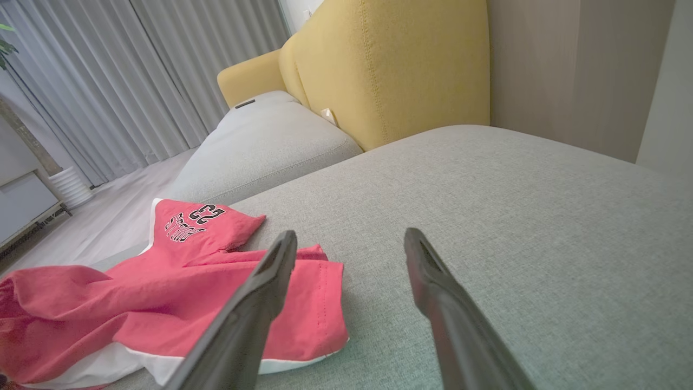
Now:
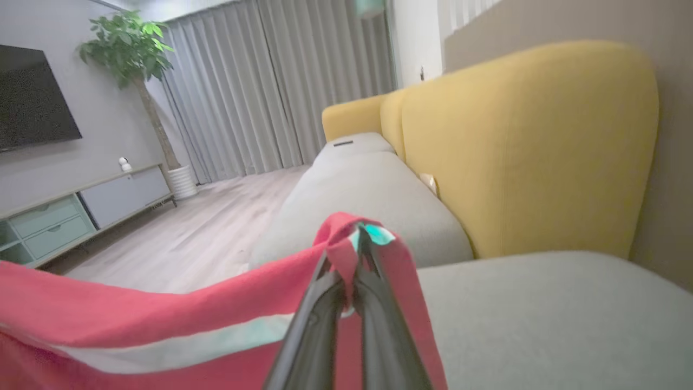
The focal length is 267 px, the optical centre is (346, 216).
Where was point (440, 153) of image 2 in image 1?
[328, 80]
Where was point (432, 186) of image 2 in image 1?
[330, 118]
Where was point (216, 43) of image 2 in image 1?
[68, 15]
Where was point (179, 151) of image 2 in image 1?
[55, 151]
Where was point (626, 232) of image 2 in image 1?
[482, 112]
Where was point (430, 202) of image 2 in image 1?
[326, 129]
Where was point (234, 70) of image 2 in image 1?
[99, 44]
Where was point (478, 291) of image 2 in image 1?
[353, 166]
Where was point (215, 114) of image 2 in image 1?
[90, 101]
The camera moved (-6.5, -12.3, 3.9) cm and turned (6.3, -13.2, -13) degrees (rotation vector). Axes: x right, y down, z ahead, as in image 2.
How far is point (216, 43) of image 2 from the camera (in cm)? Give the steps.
Same point in image 1: (68, 15)
Lens distortion: too large to triangulate
Estimated depth ~ 328.1 cm
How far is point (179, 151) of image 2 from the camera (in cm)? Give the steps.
Same point in image 1: (55, 151)
Lens distortion: too large to triangulate
Estimated depth ~ 358.0 cm
